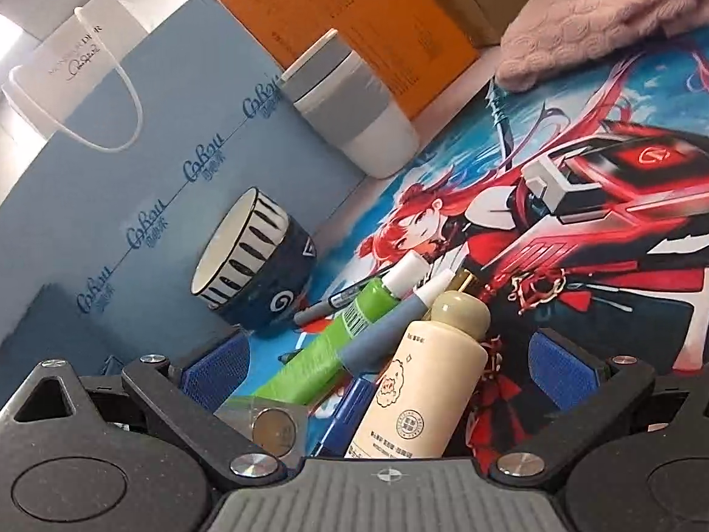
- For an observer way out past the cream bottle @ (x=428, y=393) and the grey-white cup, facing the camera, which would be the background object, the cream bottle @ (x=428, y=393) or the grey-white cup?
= the cream bottle
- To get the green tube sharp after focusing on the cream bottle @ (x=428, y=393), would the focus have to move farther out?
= yes
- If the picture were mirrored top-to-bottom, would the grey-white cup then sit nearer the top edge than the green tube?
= no
